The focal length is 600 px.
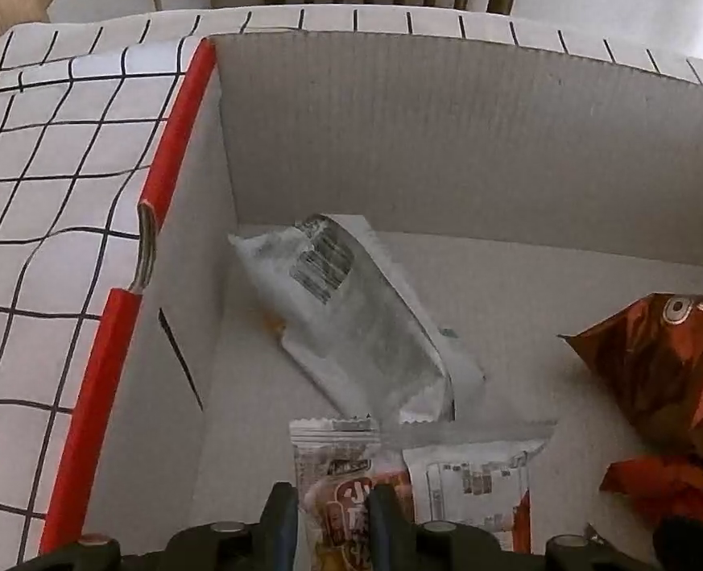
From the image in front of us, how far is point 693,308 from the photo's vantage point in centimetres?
19.3

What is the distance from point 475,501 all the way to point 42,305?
203 mm

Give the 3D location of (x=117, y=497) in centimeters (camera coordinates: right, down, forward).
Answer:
(-5.5, 4.8, 12.7)

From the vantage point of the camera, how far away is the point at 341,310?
0.735 feet

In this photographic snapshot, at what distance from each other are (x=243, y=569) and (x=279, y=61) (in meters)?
0.173

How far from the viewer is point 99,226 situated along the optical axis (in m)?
0.274

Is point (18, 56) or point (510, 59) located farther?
point (18, 56)

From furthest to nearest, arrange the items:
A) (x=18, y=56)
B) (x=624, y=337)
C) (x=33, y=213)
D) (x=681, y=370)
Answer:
1. (x=18, y=56)
2. (x=33, y=213)
3. (x=624, y=337)
4. (x=681, y=370)

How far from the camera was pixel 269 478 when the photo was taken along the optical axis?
0.686 ft

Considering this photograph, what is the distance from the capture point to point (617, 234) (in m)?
0.263

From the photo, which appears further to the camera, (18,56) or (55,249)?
(18,56)

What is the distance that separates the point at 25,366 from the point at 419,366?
165 mm

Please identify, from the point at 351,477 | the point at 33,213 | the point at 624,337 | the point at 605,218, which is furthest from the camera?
the point at 33,213

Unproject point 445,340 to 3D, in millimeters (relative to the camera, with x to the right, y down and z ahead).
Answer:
(32, 19, 206)

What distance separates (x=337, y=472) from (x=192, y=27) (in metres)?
0.337

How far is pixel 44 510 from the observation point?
19.5cm

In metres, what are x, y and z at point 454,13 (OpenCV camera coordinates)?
(0.074, -0.196, 0.397)

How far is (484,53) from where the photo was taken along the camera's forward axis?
0.660 feet

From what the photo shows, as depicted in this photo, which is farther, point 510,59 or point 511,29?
point 511,29

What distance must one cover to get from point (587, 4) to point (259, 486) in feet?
3.492

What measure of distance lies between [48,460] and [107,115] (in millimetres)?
207

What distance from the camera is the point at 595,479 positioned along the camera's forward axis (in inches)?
8.24

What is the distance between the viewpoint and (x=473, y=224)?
0.265m
